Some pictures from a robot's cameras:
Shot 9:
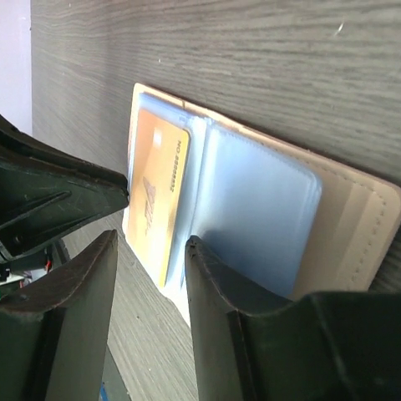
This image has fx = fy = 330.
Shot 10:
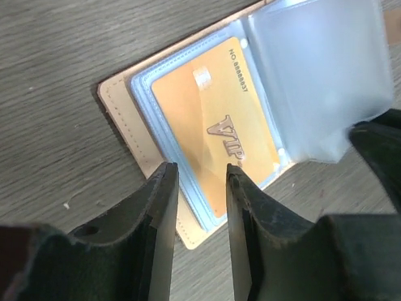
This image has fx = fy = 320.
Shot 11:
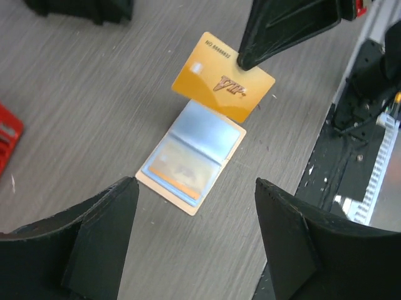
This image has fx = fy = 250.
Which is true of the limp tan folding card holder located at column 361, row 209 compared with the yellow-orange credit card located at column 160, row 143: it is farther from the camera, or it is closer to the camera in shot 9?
closer
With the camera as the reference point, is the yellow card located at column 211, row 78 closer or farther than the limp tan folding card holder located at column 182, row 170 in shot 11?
closer
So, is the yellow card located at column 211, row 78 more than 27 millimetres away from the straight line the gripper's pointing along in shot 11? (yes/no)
no
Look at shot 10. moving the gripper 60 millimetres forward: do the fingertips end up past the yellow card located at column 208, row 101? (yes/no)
yes
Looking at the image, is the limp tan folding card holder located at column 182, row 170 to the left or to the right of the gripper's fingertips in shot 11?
left
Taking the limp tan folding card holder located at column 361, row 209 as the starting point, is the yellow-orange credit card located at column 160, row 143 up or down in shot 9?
up
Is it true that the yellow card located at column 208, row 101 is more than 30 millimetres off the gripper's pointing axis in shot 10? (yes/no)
no
